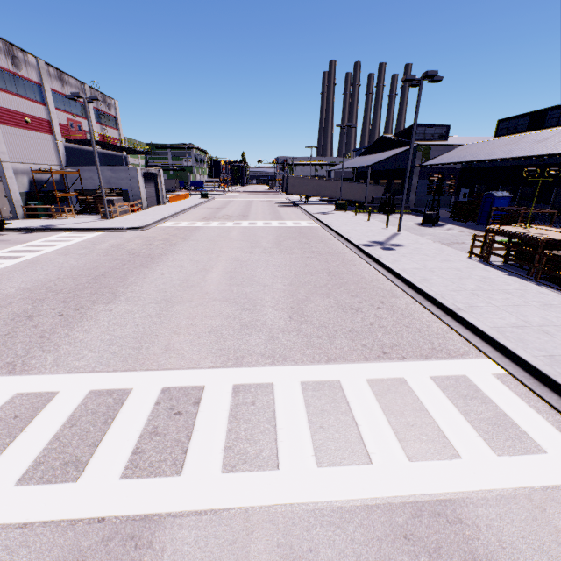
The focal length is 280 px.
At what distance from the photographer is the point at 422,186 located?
1439 inches

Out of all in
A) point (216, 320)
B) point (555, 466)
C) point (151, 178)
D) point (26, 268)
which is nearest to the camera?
point (555, 466)

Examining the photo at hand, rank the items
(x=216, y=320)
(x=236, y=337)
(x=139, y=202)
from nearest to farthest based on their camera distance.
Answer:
(x=236, y=337) → (x=216, y=320) → (x=139, y=202)

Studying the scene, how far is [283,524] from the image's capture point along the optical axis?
3.44 metres

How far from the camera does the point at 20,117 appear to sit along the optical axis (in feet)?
85.9

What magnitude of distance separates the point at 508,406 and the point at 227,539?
5.35m

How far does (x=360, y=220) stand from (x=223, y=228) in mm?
13100

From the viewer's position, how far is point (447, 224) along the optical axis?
25984mm

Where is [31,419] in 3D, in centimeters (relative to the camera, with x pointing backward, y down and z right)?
(-490, 243, -434)

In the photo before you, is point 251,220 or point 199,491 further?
point 251,220

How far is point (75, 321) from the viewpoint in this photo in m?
8.25

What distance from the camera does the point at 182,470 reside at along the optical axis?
407 centimetres

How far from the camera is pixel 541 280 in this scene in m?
11.3

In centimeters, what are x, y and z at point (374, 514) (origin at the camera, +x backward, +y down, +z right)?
(-355, 297, 119)

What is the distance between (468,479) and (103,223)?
28.2 meters

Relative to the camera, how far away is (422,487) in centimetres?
387

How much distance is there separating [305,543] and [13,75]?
39.7m

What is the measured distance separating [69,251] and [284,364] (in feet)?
52.2

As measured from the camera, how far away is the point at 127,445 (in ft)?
14.5

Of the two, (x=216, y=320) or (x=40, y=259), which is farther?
(x=40, y=259)

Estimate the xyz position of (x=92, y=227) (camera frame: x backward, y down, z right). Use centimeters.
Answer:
(-2198, -416, -1474)

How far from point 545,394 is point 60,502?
27.2 feet
